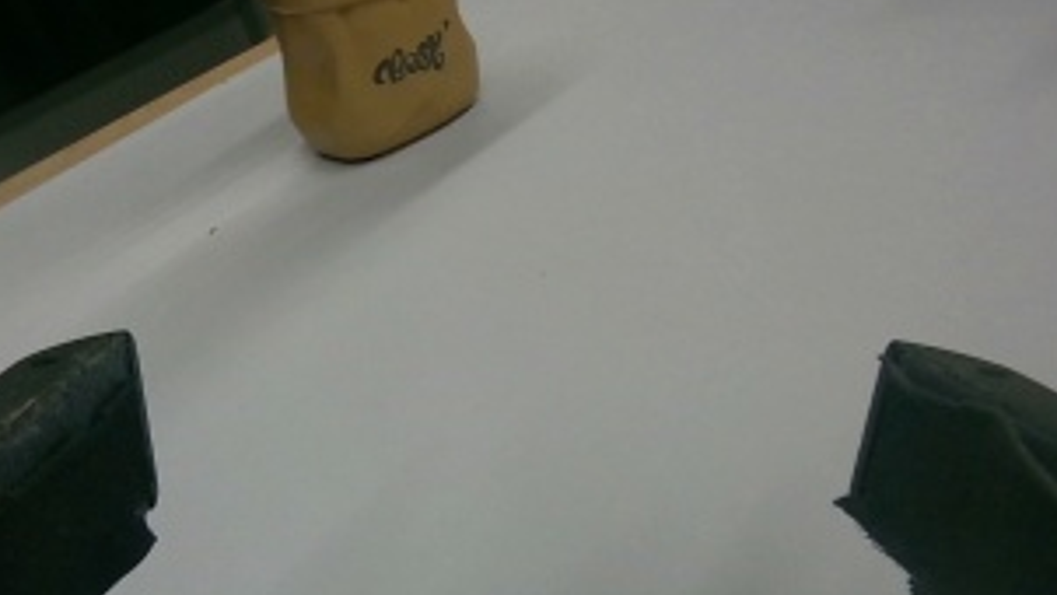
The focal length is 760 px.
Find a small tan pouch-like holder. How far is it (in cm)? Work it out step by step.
Location: (372, 36)
Endpoints: (284, 76), (468, 30)
Span in the image = √((468 - 284)² + (76 - 30)²) = 190 px
Real span ≈ 7.7 cm
Distance from the camera = focal length · real span / span in the image = 760 · 7.7 / 190 = 30.8 cm
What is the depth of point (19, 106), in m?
1.511
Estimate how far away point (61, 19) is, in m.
1.528
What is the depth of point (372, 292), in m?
0.250
